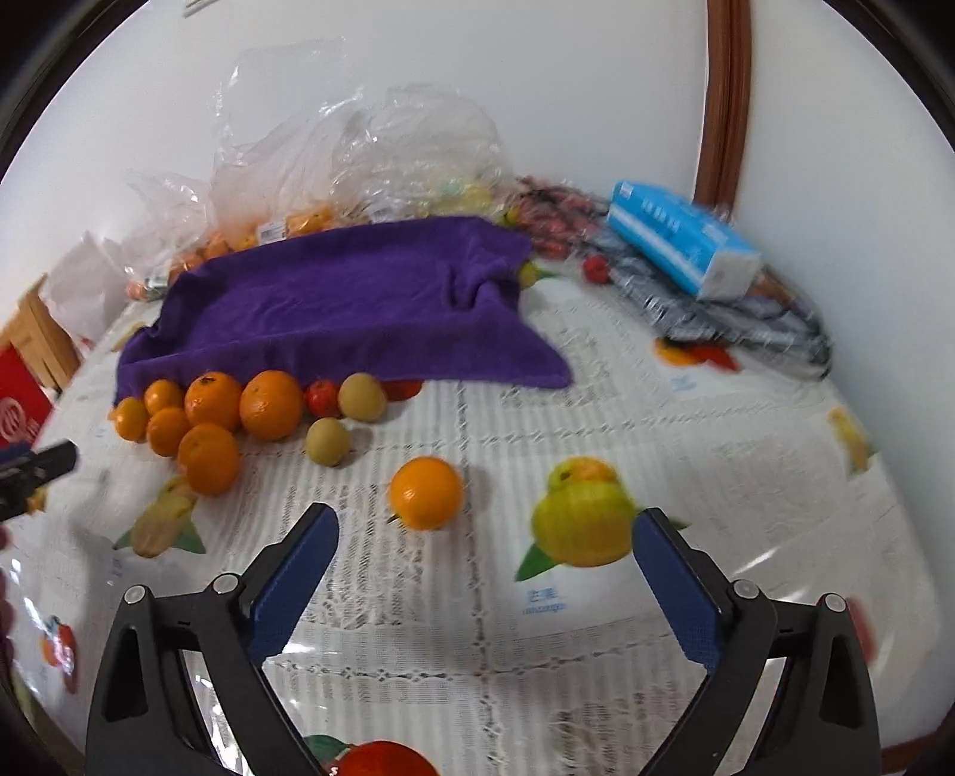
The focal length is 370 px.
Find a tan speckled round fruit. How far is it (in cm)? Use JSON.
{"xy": [363, 400], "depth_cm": 19.5}
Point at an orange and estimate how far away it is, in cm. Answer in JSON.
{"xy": [270, 407], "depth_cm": 18.0}
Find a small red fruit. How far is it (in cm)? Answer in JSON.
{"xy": [323, 391], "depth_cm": 20.0}
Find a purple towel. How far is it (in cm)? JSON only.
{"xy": [409, 300], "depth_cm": 28.8}
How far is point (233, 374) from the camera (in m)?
0.21
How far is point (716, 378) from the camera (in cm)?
22.8
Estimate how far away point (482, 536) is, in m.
0.16
